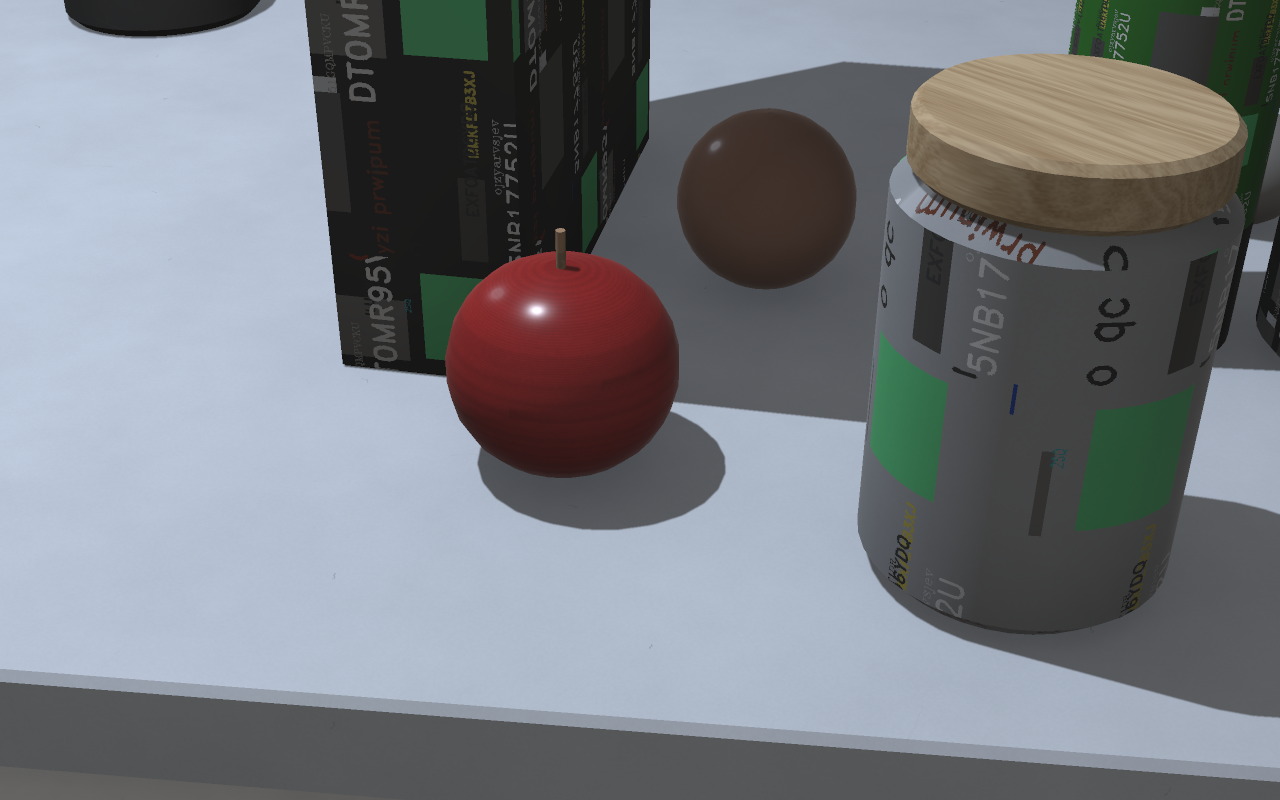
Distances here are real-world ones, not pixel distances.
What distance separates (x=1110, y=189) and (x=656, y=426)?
0.141 metres

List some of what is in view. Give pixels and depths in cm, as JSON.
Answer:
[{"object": "ball", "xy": [766, 198], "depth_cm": 47.2}]

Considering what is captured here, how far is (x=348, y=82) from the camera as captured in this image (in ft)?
1.371

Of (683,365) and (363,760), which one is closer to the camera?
(363,760)

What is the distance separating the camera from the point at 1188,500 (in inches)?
16.09

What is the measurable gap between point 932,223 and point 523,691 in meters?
0.133

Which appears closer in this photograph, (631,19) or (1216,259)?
(1216,259)

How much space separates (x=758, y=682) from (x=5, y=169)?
0.386 m

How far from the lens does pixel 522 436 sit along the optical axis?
38.9 cm

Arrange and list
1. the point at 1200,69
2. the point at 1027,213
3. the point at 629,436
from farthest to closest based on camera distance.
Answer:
the point at 1200,69 → the point at 629,436 → the point at 1027,213

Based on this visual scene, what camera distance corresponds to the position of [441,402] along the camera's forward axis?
0.448 metres

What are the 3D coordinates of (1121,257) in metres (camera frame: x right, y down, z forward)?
(0.094, -0.028, 0.308)

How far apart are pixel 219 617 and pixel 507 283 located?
10.6cm

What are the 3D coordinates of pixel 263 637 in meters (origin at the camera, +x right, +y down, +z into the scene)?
(-0.086, 0.054, 0.360)

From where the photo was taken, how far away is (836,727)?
13.21 inches

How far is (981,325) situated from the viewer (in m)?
0.321

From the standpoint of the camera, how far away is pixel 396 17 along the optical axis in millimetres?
406

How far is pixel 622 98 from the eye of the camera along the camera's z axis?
55.5 cm
